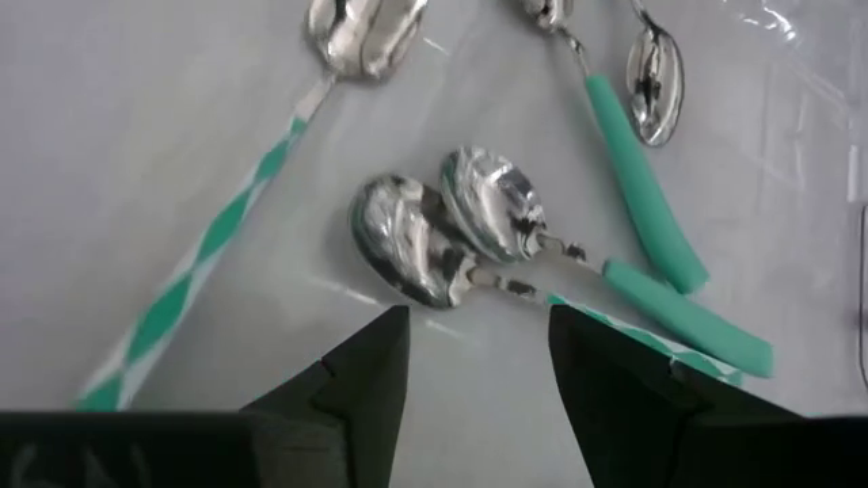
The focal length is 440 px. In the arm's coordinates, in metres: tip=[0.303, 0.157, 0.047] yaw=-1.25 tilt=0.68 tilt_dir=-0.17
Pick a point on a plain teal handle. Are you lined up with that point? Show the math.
Plain teal handle: pixel (676, 262)
Spot straight below the gripper: (413, 328)
Offset right in the image ~ 0.122 m
Offset up in the image ~ 0.031 m
Image right, in the arm's axes = (cos(yaw), sin(yaw)) = (cos(-1.25), sin(-1.25)) = (0.315, -0.949)
Image up, in the arm's axes = (-sin(yaw), cos(yaw)) = (0.949, 0.315)
Move = offset right * image right + offset up * image up = 0.122 * (0.315, -0.949) + 0.031 * (0.949, 0.315) = (0.068, -0.106) m
Goal = tip + move = (0.303, 0.157) + (0.068, -0.106) = (0.371, 0.051) m
Length of the move = sqrt(0.068**2 + (-0.106)**2) = 0.126 m
Lined up (within 0.02 m)? 0.126 >= 0.02, so no
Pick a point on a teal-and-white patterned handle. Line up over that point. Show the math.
Teal-and-white patterned handle: pixel (113, 385)
Spot straight below the gripper: (413, 328)
Offset right in the image ~ -0.084 m
Offset up in the image ~ -0.016 m
Image right, in the arm's axes = (cos(yaw), sin(yaw)) = (cos(-1.25), sin(-1.25)) = (0.315, -0.949)
Image up, in the arm's axes = (-sin(yaw), cos(yaw)) = (0.949, 0.315)
Move = offset right * image right + offset up * image up = -0.084 * (0.315, -0.949) + (-0.016) * (0.949, 0.315) = (-0.042, 0.075) m
Goal = tip + move = (0.303, 0.157) + (-0.042, 0.075) = (0.261, 0.232) m
Length of the move = sqrt((-0.042)**2 + 0.075**2) = 0.086 m
Already lined up (within 0.02 m)? 0.086 >= 0.02, so no
